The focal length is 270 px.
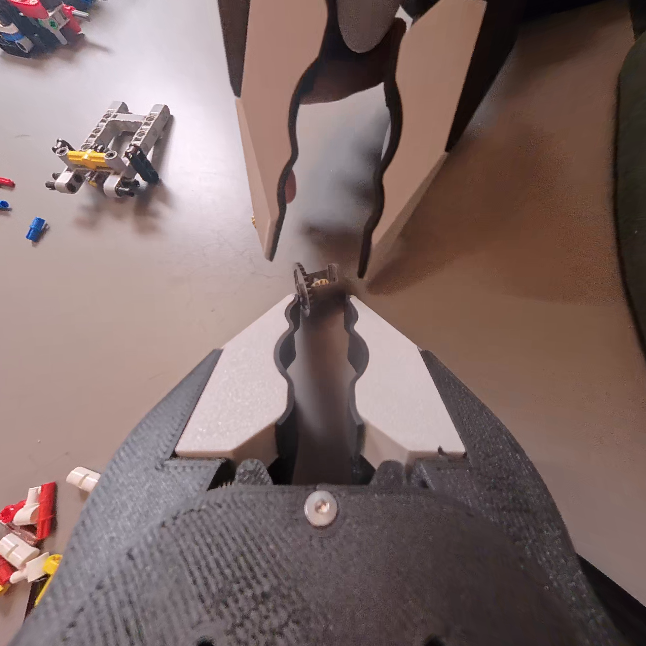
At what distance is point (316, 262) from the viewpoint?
0.165 meters

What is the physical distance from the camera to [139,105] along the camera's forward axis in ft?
0.677

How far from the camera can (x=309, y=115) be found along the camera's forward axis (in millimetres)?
194

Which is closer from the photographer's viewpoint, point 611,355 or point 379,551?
point 379,551

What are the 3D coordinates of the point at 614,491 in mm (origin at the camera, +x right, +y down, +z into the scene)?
(135, 78, 126)

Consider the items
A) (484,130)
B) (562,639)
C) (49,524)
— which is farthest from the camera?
(484,130)

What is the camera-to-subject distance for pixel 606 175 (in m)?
0.169

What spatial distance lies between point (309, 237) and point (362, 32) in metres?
0.092

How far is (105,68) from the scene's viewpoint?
0.717ft

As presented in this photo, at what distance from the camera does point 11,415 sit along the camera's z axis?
15.1 cm

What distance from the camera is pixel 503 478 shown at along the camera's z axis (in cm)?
5.9

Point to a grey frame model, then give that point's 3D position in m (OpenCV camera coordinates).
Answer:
[111,154], at (-0.129, -0.103, 0.166)

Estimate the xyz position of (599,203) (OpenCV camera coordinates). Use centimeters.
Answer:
(16.8, -7.2, 16.4)

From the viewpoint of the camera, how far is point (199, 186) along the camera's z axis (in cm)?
18.4

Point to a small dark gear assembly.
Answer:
(313, 285)

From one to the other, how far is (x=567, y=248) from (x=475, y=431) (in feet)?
0.507

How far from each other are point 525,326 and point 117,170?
25.8 cm

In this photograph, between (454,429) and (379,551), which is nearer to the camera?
(379,551)

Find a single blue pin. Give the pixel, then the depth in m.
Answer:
(36, 227), 0.176 m

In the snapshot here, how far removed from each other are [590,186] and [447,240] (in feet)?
0.316
